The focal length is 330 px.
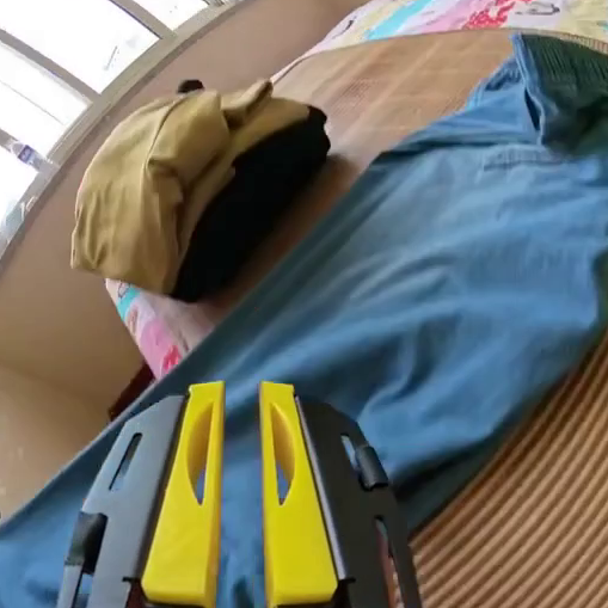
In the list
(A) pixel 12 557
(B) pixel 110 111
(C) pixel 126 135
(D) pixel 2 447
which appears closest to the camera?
(A) pixel 12 557

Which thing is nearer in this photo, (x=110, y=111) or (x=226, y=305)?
(x=226, y=305)

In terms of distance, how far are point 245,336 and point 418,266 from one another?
0.586 feet

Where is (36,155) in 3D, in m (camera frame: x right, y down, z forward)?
(-1.035, -0.703, 1.063)

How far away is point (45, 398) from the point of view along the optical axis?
121.3 centimetres

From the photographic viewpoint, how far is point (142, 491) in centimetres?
6.3

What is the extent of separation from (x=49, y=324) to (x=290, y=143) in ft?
4.590

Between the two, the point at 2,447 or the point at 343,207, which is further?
the point at 2,447

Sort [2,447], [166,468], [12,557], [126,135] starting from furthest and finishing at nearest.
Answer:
[2,447], [126,135], [12,557], [166,468]

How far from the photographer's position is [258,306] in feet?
1.156

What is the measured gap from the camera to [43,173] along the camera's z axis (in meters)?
1.103

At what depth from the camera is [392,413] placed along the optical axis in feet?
0.709

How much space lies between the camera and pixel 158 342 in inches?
18.95

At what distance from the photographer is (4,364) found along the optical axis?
1114 mm

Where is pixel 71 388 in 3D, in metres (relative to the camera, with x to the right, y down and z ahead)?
(-1.172, 0.375, 1.373)

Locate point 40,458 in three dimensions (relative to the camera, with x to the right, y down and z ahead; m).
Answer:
(-0.980, 0.526, 0.884)

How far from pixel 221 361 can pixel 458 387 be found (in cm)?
22.5

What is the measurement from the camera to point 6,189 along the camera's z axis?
1.058m

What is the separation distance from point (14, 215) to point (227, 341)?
4.635ft

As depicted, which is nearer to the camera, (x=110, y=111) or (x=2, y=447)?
(x=2, y=447)

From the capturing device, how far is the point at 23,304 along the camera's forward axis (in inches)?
44.28

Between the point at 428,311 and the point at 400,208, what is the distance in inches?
5.30

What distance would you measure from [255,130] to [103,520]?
0.403 meters
